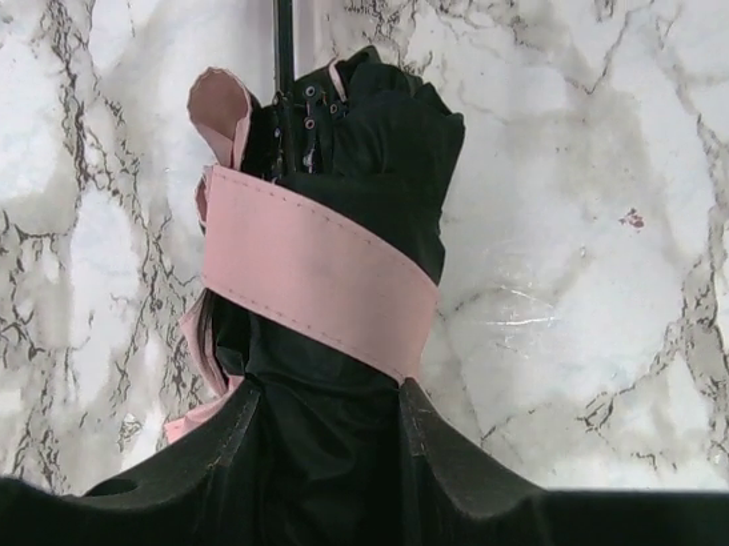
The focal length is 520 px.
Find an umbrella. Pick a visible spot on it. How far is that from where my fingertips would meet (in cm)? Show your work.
Where the fingertips would meet: pixel (336, 391), depth ≈ 14.9 cm
Umbrella: pixel (321, 193), depth ≈ 12.3 cm
Ahead = object depth − fingertip depth = 12.3 − 14.9 = -2.6 cm
Right of the fingertips ≈ -0.2 cm
Down from the fingertips ≈ -5.0 cm
Distance = √(ahead² + right² + down²) = √((-2.6)² + (-0.2)² + (-5.0)²) = 5.6 cm
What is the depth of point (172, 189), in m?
0.18
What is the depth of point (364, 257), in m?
0.12
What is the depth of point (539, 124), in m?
0.19
